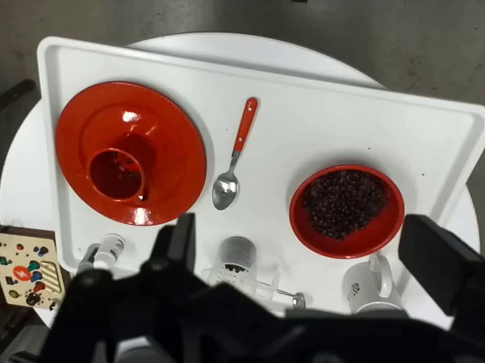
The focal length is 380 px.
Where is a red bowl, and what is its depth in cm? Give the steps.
Position in the image: (367, 239)
Opposite edges: (289, 212), (403, 212)
Apparent span = 403 - 289 = 114 px
Physical span ≈ 16.7 cm
Distance from the camera = focal length × physical span / apparent span = 380 × 16.7 / 114 = 55.7 cm
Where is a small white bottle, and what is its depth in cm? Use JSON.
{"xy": [111, 247], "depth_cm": 70.5}
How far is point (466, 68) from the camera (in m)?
1.230
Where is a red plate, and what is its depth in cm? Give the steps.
Position in the image: (115, 109)
Opposite edges: (68, 102), (192, 204)
Apparent span = √((192 - 68)² + (204 - 102)²) = 161 px
Physical span ≈ 25.9 cm
Distance from the camera = focal length × physical span / apparent span = 380 × 25.9 / 161 = 61.1 cm
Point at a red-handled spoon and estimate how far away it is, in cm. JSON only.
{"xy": [226, 185], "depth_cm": 62.4}
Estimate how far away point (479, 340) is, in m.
0.080
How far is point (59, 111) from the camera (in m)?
0.622
